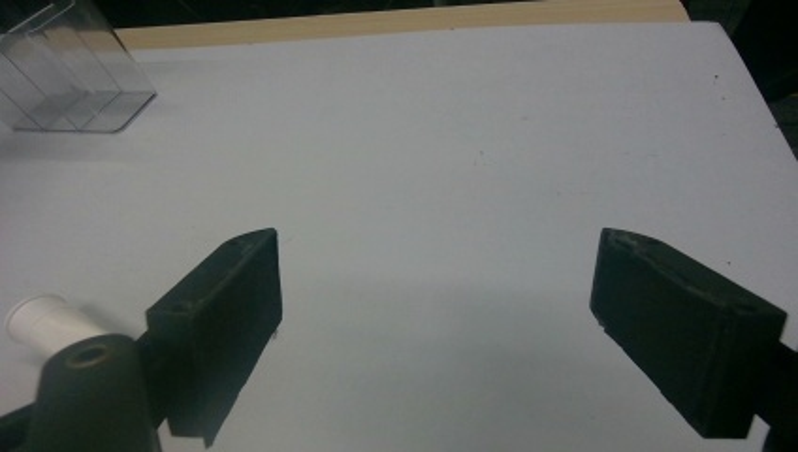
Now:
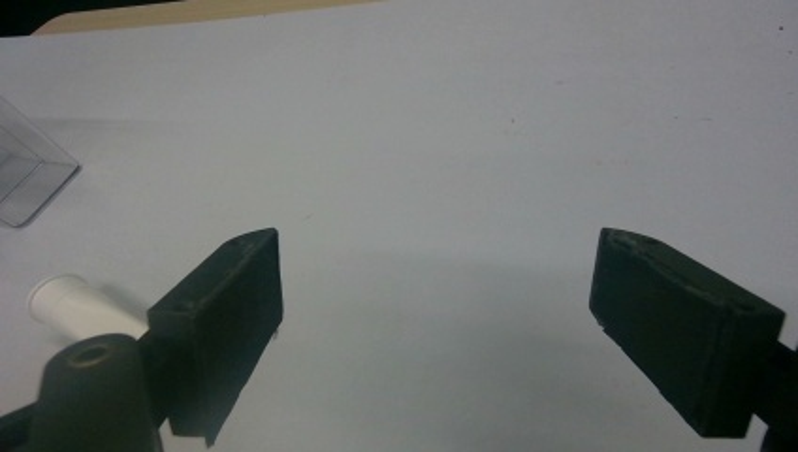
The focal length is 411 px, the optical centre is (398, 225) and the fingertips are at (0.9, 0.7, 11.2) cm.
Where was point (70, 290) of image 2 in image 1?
[50, 311]
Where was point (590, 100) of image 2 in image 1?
[552, 135]
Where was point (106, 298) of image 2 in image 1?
[86, 318]
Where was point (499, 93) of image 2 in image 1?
[471, 125]
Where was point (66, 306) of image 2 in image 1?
[46, 326]
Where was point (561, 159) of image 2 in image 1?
[527, 188]
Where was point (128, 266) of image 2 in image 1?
[109, 286]
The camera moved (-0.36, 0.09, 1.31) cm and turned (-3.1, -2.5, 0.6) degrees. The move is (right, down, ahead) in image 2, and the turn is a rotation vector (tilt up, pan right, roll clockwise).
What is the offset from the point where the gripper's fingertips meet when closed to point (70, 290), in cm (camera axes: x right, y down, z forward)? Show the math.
In image 1: (50, 311)
Lens distortion: small
Without the rotation = (50, 311) rotated by (3.1, 2.5, -0.6) degrees = (84, 289)
Disparity in x = 84 - 70 = 14 px
Pixels from centre = 84 - 398 = -314 px
Depth = (focal length * move right - pixels from centre * move ahead) / disparity = (411 * (-0.36) - (-314) * 1.31) / 14 = (-147.96 - (-411.34)) / 14 = 263.38 / 14 = 18.8 cm
Right of the camera: about -15.2 cm
Down from the camera: about 3.0 cm
Offset = (right, down, depth) - fingertips = (-15.2, 3.0, 18.8) - (0.9, 0.7, 11.2) = (-16.1, 2.3, 7.6) cm
Between the fingers? no
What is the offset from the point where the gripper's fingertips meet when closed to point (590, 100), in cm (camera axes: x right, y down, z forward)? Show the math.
In image 1: (552, 135)
Lens distortion: small
Without the rotation = (552, 135) rotated by (3.1, 2.5, -0.6) degrees = (574, 108)
Disparity in x = 574 - 590 = -16 px
Pixels from centre = 574 - 398 = 176 px
Depth = (focal length * move right - pixels from centre * move ahead) / disparity = (411 * (-0.36) - 176 * 1.31) / (-16) = (-147.96 - 230.56) / (-16) = -378.52 / (-16) = 23.7 cm
Right of the camera = (x - centre x) * depth / focal length = (590 - 398) * 23.7 / 411 = 11.1 cm
Down from the camera = (y - centre y) * depth / focal length = (100 - 225) * 23.7 / 411 = -7.2 cm
Offset = (right, down, depth) - fingertips = (11.1, -7.2, 23.7) - (0.9, 0.7, 11.2) = (10.2, -7.9, 12.5) cm
Between the fingers? no
